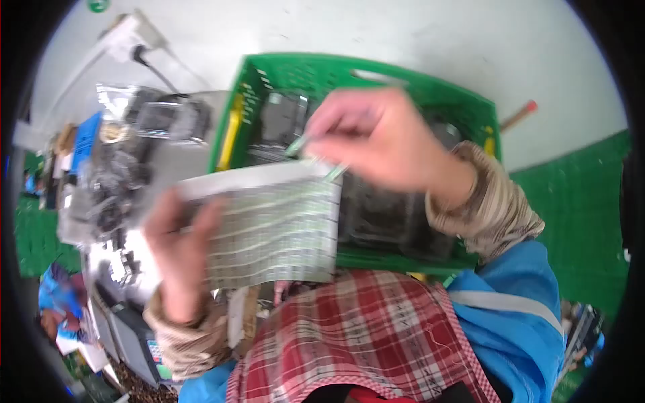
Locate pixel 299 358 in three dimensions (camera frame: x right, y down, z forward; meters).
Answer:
(-0.021, 0.149, 0.153)

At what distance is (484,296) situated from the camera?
13.8 cm

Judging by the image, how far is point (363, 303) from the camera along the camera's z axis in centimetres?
21.5

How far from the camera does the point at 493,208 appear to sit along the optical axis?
5.89 inches

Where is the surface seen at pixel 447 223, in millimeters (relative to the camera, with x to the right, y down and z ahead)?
(136, 24, 192)

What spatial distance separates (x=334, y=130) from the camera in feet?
0.573

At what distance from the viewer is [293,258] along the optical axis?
311mm

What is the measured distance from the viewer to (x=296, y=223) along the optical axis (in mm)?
294

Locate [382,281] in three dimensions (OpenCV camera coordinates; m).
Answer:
(0.080, 0.105, 0.249)

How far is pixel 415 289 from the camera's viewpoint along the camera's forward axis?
0.210 m

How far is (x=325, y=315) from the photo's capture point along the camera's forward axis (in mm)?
227

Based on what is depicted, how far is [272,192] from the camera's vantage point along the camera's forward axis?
236 mm
